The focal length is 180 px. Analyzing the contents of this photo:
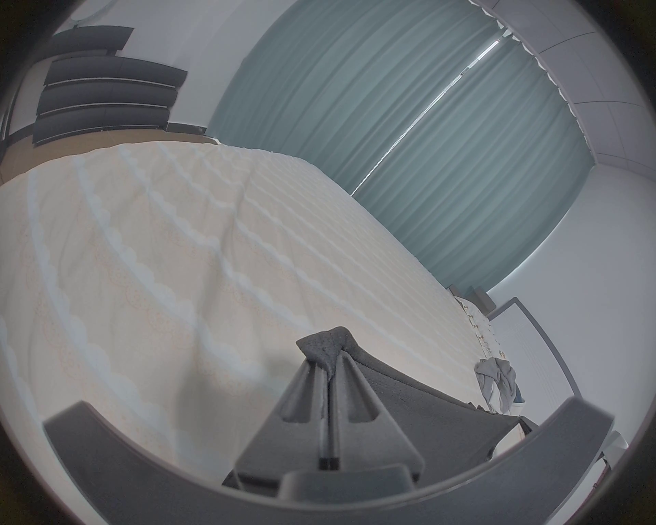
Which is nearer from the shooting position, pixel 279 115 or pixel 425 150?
pixel 425 150

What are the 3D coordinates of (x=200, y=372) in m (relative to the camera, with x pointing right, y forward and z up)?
(-0.093, 0.100, -0.080)

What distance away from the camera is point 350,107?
1143mm

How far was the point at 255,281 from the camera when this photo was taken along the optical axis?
19.5 centimetres

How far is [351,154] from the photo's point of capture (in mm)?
1320

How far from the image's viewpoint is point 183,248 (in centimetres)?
15.6

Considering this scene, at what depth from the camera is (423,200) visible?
1314mm

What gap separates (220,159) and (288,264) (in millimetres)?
305

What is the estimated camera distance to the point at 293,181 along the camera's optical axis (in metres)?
0.538

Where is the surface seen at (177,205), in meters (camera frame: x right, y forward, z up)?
(-0.194, 0.182, 0.074)

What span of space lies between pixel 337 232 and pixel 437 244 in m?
1.386

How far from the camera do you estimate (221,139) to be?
1.554 metres

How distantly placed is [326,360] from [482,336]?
145.4 cm

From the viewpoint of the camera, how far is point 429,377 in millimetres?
284

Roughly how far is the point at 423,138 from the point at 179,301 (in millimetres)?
1653

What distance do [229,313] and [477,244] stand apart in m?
1.912

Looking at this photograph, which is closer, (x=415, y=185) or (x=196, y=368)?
(x=196, y=368)

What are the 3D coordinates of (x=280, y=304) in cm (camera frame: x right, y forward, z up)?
(-5.4, 19.6, -4.8)

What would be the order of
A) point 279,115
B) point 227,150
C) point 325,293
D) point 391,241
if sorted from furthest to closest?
point 279,115 > point 391,241 > point 227,150 > point 325,293

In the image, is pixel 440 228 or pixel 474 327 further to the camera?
pixel 440 228

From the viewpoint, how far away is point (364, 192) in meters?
1.421

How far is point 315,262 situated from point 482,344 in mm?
1292

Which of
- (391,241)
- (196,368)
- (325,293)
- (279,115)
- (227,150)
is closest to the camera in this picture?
(196,368)
